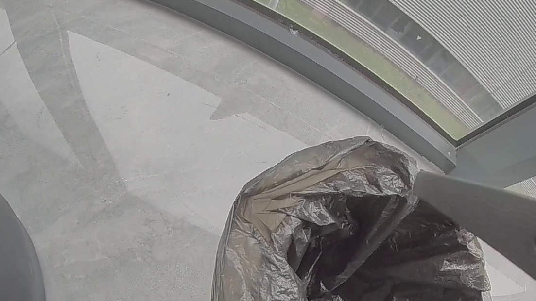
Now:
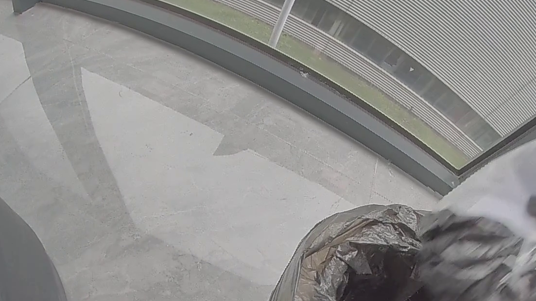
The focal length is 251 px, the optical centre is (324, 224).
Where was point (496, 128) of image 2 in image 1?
[500, 102]
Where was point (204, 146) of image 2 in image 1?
[183, 106]
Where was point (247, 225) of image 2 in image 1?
[222, 190]
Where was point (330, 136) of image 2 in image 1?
[319, 97]
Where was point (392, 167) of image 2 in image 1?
[385, 133]
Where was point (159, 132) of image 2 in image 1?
[135, 93]
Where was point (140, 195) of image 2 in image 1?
[113, 159]
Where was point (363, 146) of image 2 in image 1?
[354, 110]
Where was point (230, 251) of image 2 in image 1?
[203, 216]
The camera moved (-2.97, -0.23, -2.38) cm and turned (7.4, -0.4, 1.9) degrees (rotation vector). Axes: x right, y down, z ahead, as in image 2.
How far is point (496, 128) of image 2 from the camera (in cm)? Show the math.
Same point in image 1: (500, 102)
Lens distortion: too large to triangulate
Depth by eye ≈ 54.6 cm
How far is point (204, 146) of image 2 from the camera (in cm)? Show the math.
Same point in image 1: (183, 106)
Lens distortion: too large to triangulate
Depth by eye ≈ 40.3 cm
